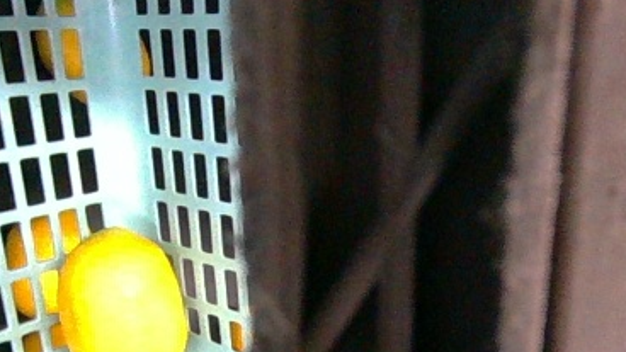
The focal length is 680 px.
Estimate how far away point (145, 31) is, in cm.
31.5
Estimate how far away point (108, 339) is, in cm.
31.5
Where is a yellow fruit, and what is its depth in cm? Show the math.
Position in the image: (119, 298)
Endpoints: (63, 328), (182, 298)
Apparent size = sqrt((182 - 63)**2 + (328 - 298)**2) = 123 px
Real size ~ 5.6 cm
Depth = focal length * real size / apparent size = 680 * 5.6 / 123 = 31.0 cm
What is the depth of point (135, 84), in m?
0.323
